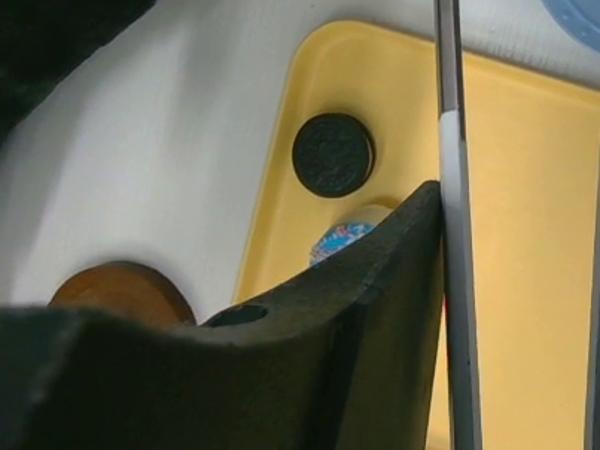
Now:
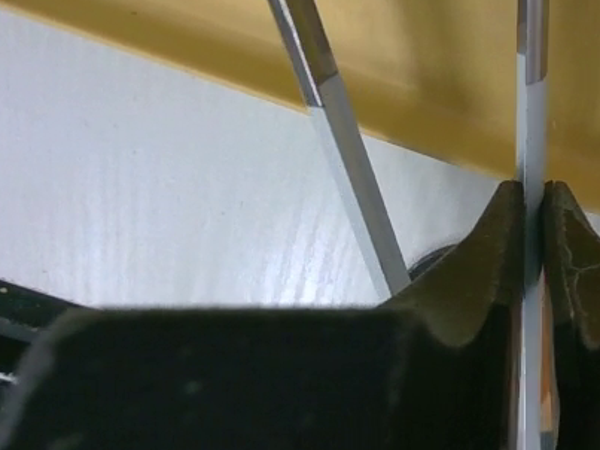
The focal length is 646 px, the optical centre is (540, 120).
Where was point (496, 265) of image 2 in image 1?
on the gripper
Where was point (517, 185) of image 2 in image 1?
on the gripper
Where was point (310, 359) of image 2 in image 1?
on the gripper
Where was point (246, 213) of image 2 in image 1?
out of view
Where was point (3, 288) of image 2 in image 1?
out of view
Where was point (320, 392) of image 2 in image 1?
on the gripper
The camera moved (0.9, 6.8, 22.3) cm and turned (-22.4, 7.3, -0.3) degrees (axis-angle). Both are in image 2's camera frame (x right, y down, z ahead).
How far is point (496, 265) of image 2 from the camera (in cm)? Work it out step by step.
Match in image 1: it moves with the camera, so can't triangulate
Estimated depth ~ 9.3 cm
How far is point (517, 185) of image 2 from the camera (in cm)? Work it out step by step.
Match in image 1: it moves with the camera, so can't triangulate
Estimated depth ~ 13.7 cm
